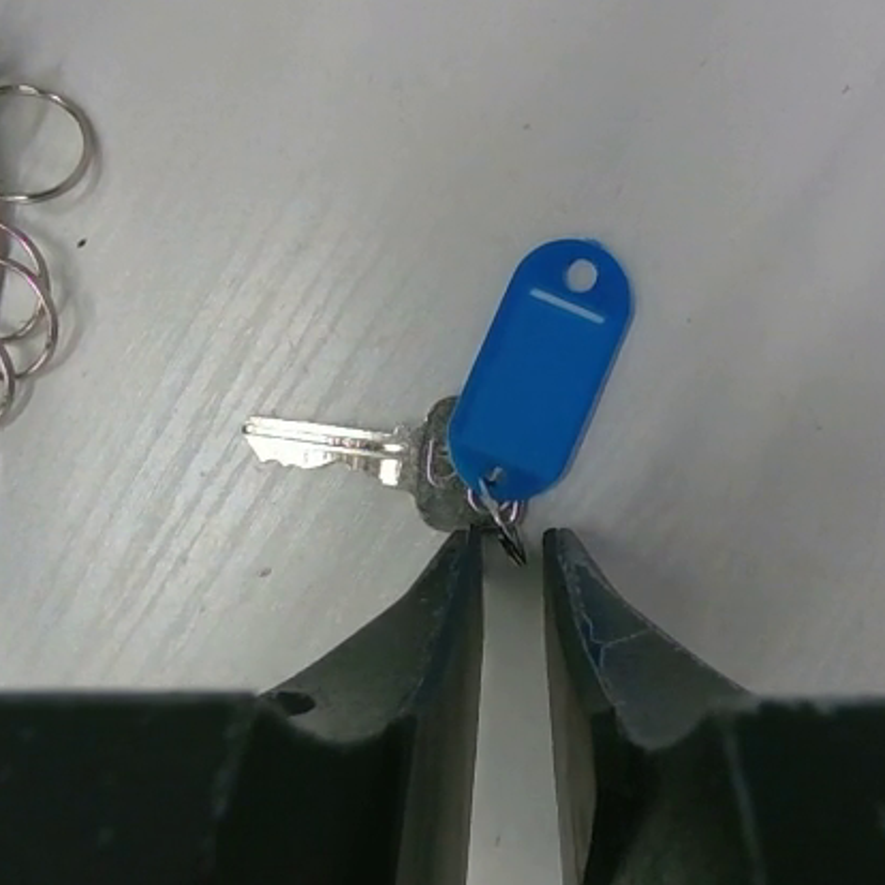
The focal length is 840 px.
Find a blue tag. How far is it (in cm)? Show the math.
Position in the image: (559, 328)
Opposite edges: (489, 489), (595, 244)
Size in pixels = sqrt((595 - 489)**2 + (489 - 244)**2) = 267 px
Real size ~ 4.8 cm
Distance from the camera = focal length * real size / size in pixels = 840 * 4.8 / 267 = 15.1 cm
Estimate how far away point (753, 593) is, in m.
0.153
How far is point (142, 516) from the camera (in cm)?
15.5
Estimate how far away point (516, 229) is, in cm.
15.2
